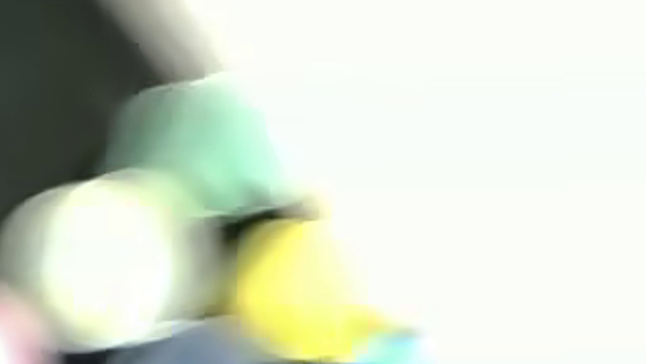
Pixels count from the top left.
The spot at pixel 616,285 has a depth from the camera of 0.32 m.
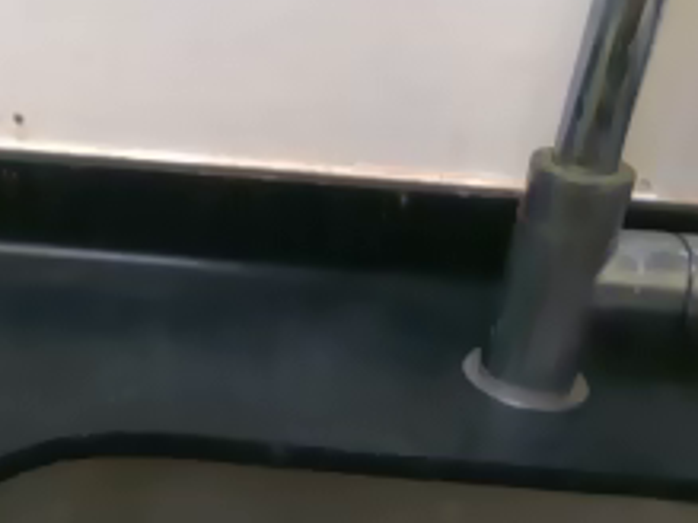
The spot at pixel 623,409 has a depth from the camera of 0.44 m.
